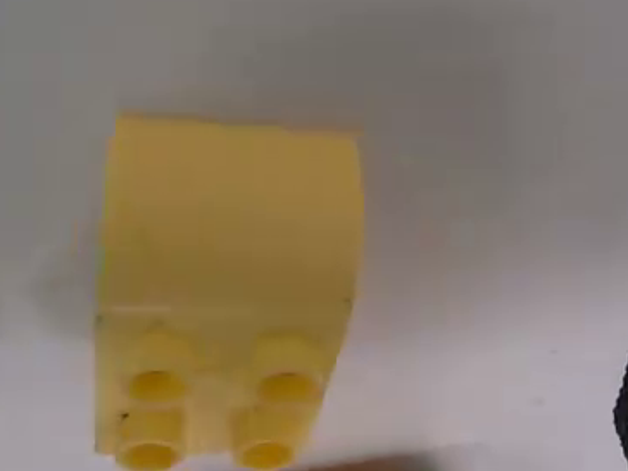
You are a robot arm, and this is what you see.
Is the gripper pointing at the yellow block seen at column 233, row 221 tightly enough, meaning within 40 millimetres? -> Yes.
